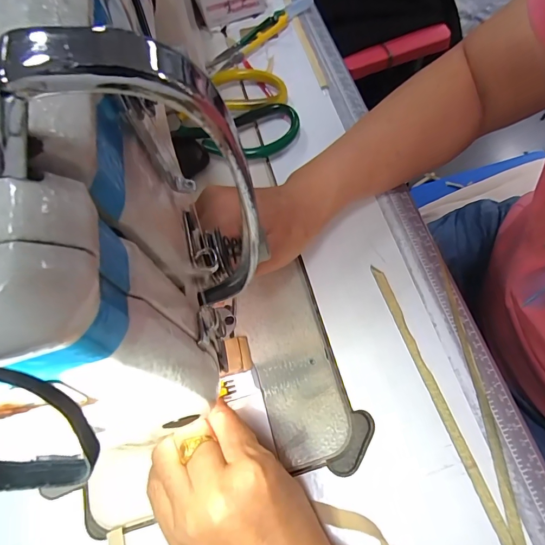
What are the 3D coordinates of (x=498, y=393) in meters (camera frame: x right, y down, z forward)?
(0.161, 0.086, 0.253)

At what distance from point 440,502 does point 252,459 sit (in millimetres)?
130

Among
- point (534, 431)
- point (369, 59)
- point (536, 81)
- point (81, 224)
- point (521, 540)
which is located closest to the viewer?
point (81, 224)

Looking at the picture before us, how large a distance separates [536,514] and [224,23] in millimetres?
517

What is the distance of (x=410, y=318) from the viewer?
27.6cm

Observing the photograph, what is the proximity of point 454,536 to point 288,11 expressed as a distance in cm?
49.5

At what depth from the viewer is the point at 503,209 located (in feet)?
1.539

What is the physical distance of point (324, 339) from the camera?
0.918 feet

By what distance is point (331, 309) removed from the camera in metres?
0.289

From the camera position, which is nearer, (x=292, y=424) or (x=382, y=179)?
(x=292, y=424)

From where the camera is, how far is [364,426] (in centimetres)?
25.1

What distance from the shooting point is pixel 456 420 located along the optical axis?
0.243 metres

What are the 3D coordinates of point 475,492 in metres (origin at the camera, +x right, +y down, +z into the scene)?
(0.128, 0.138, 0.224)

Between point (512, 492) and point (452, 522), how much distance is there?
0.140 feet

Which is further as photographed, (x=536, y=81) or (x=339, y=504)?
(x=536, y=81)

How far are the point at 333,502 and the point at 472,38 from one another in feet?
1.178

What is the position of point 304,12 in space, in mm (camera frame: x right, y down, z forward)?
(38, -287, 433)

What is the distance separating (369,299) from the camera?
287 mm

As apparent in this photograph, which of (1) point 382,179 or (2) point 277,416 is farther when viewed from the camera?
(1) point 382,179

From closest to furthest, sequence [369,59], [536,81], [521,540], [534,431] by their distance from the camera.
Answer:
1. [521,540]
2. [536,81]
3. [534,431]
4. [369,59]

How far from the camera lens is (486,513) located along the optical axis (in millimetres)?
219

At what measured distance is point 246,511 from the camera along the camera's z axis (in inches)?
7.11

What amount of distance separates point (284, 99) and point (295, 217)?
0.169 metres
